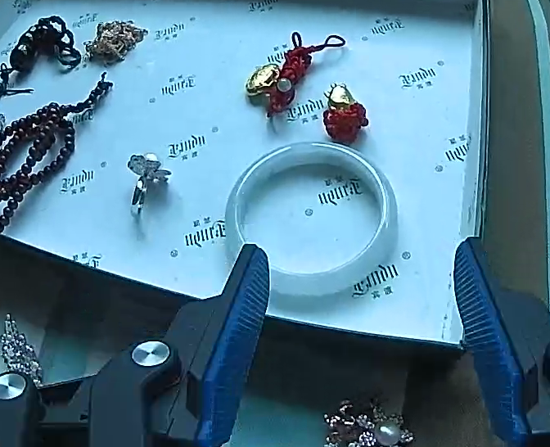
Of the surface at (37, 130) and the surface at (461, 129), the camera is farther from the surface at (37, 130).
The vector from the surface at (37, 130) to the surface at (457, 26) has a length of 24 cm.
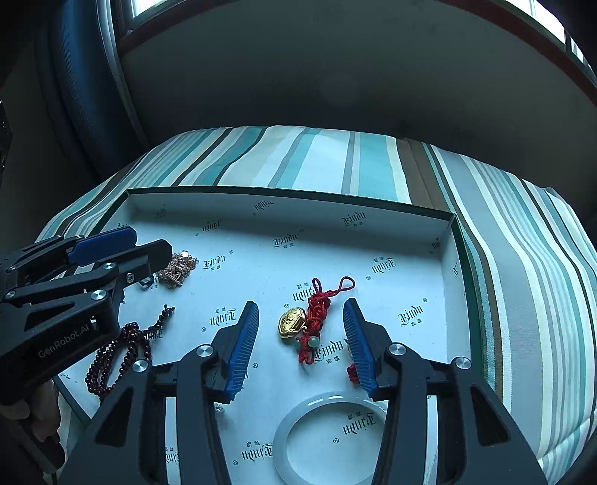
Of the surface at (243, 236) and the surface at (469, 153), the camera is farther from the surface at (469, 153).
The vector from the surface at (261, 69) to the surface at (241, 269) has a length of 57 cm.
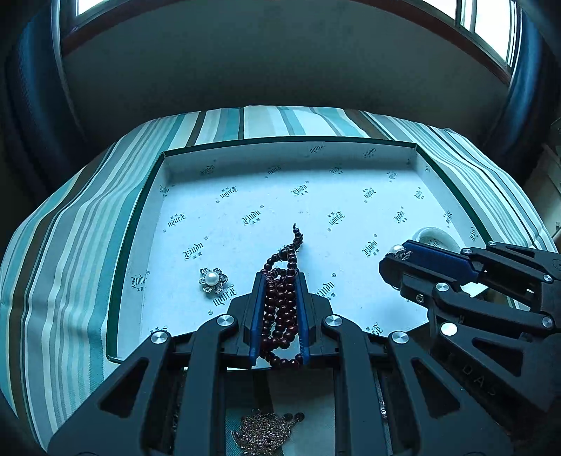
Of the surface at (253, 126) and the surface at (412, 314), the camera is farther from the surface at (253, 126).
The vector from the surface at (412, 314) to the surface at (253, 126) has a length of 34 cm.
